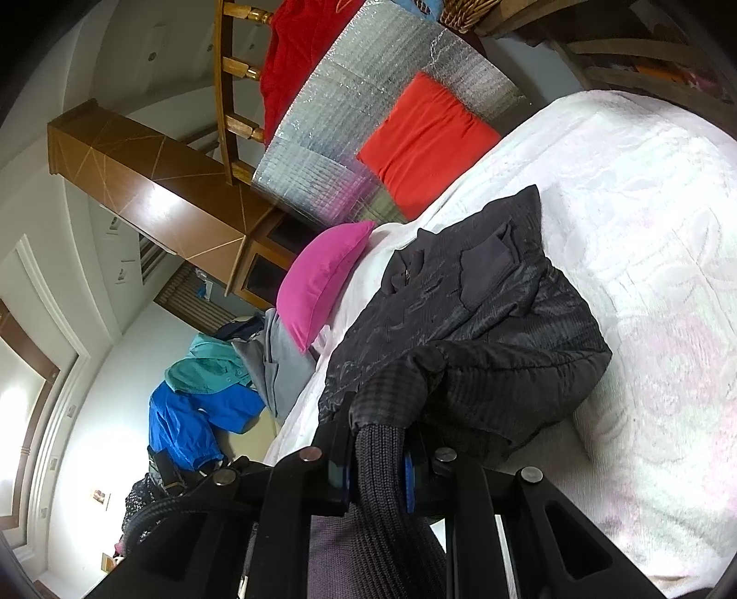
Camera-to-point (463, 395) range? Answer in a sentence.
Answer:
I'd estimate 4.2 in.
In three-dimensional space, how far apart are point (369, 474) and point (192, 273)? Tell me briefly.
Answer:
approx 175.3 in
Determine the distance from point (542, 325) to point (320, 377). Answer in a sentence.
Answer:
It's about 25.4 in.
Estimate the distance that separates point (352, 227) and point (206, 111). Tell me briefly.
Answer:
105.3 in or so.
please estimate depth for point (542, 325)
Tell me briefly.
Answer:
Somewhere near 7.9 in.
